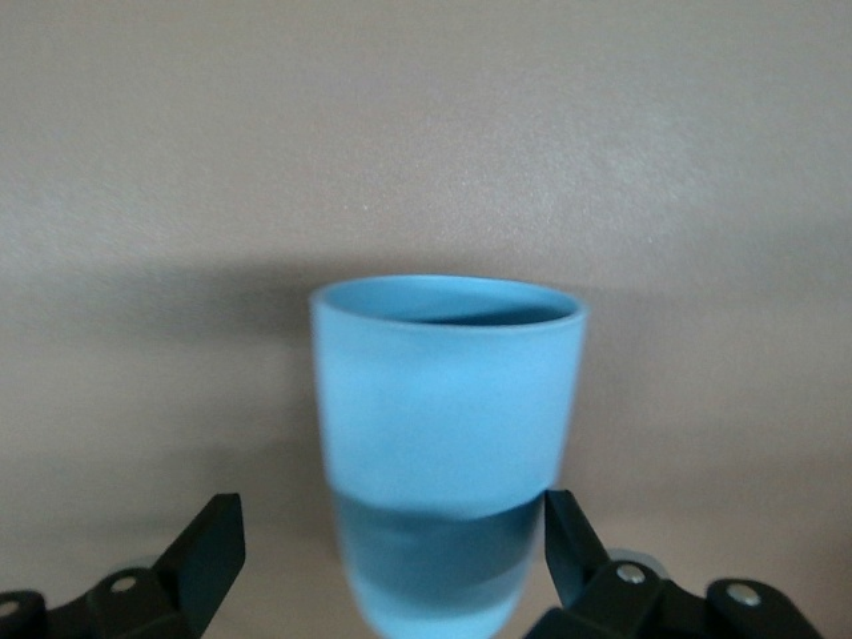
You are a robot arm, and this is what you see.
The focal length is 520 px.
Question: how far r the fingers from the cup @ (446, 441)
(in millimeters)
Answer: Around 51 millimeters, I'd say.

